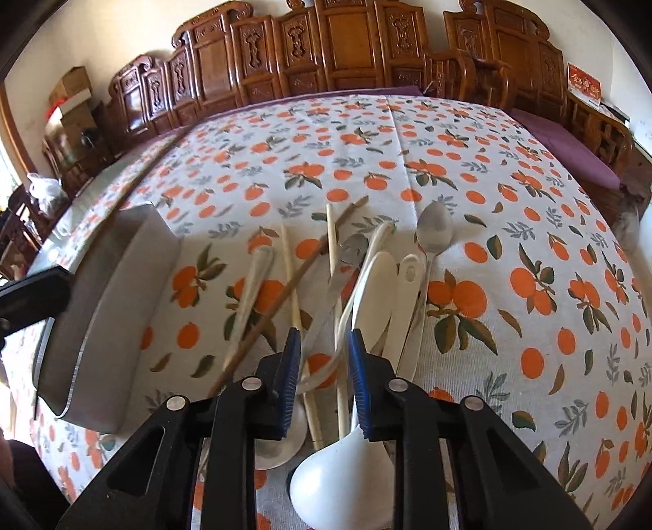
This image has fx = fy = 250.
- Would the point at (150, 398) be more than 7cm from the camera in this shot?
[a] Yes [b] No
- [a]
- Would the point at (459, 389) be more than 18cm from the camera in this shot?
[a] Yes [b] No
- [b]
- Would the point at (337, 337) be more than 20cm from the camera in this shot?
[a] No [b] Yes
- [a]
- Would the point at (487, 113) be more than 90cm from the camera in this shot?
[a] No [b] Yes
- [a]
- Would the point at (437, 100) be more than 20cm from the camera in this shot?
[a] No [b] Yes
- [b]
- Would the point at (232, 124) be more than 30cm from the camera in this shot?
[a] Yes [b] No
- [a]
